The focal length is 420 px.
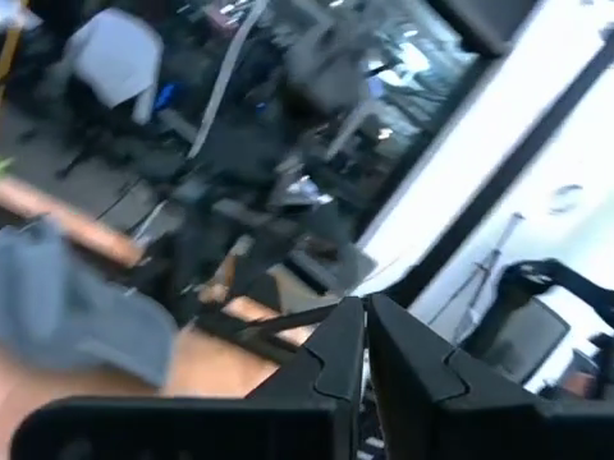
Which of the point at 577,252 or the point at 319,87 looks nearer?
the point at 319,87

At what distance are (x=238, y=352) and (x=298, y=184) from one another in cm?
47.6

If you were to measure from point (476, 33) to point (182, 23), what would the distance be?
2.291 meters

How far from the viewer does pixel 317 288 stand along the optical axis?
46.74 inches

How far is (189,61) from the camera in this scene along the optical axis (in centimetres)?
320.9

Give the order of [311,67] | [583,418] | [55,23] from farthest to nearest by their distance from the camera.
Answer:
[55,23], [311,67], [583,418]

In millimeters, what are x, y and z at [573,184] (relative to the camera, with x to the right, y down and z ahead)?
(2155, -367, 3254)

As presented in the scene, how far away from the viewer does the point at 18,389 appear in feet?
1.472

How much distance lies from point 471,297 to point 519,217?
0.827 m

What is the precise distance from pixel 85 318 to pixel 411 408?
1.668ft

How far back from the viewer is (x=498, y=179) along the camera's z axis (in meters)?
0.714

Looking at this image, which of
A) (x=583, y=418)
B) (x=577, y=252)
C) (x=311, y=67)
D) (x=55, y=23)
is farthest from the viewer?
(x=577, y=252)

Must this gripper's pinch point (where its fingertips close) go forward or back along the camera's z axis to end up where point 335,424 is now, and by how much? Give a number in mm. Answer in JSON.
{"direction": "back", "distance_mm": 73}

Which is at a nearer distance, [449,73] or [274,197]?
[274,197]

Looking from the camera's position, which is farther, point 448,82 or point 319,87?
point 448,82

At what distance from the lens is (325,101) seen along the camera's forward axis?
12.83 inches

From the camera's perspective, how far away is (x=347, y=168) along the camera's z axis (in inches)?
148.93

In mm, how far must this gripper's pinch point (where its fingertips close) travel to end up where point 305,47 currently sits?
269

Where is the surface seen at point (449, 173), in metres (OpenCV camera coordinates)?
(1.210, -0.482, 3.473)

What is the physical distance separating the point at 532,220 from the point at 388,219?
3.946 ft

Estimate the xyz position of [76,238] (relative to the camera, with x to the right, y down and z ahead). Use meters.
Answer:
(-0.393, 0.014, 0.716)

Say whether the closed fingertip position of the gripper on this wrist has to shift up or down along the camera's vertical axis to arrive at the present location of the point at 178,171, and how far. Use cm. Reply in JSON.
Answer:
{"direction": "up", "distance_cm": 7.1}

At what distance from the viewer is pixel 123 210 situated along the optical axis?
2.847 m

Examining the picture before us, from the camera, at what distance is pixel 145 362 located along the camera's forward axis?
0.538 m

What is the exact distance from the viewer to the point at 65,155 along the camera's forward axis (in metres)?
2.984

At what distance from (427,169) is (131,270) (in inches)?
125.10

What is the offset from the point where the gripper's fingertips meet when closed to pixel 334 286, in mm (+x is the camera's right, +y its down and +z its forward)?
(65, 142, 1069)
